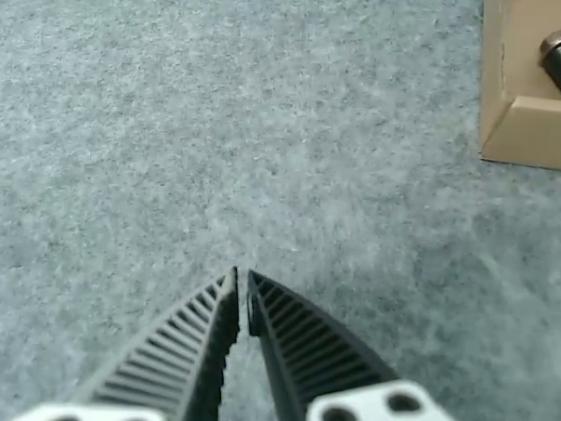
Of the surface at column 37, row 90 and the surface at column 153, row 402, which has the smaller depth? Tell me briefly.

Going with the surface at column 153, row 402.

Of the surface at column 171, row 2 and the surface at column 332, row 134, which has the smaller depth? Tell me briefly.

Going with the surface at column 332, row 134.

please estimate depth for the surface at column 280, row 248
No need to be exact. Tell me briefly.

7 in.

